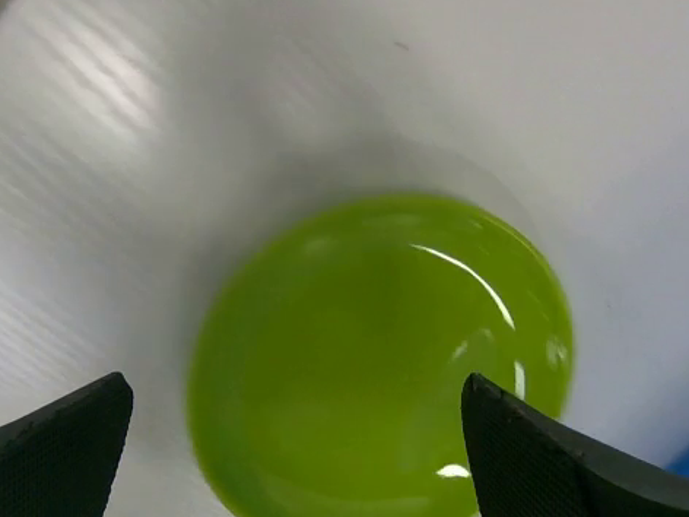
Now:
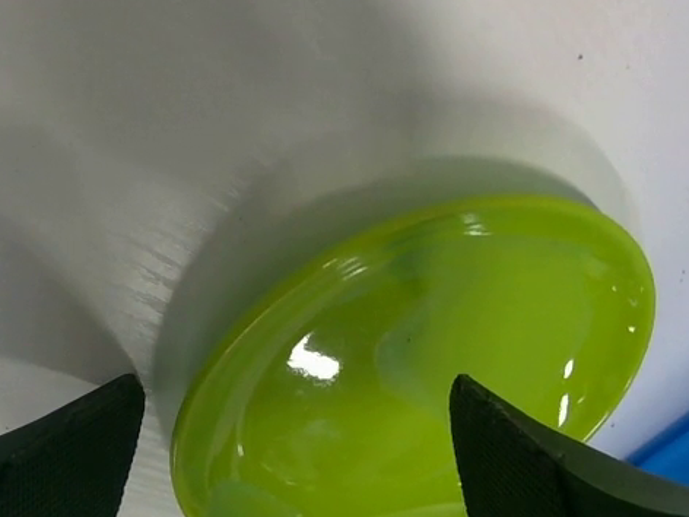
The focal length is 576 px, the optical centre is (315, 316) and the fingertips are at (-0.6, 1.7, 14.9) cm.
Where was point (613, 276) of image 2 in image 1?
[531, 286]
